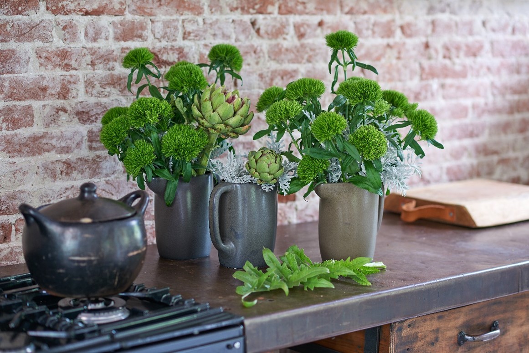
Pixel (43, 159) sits 2.3 metres from the camera.
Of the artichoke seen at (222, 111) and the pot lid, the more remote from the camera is the artichoke.
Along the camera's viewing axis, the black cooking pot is 1.8 metres out.
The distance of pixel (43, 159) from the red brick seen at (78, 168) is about 0.1 metres.
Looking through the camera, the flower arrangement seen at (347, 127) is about 2.2 metres away.
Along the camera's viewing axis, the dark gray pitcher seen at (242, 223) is 2.2 metres out.
